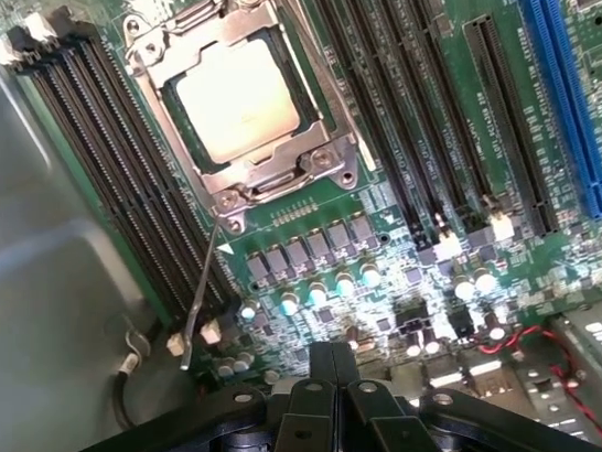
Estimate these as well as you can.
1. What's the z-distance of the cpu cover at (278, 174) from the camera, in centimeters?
roughly 18.4 centimeters
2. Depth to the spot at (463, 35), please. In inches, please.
roughly 6.5 inches
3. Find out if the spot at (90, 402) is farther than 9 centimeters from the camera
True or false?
true
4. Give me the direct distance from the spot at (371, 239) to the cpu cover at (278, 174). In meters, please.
roughly 0.050 meters
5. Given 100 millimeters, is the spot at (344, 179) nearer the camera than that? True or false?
false
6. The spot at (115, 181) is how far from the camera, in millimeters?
roughly 200 millimeters
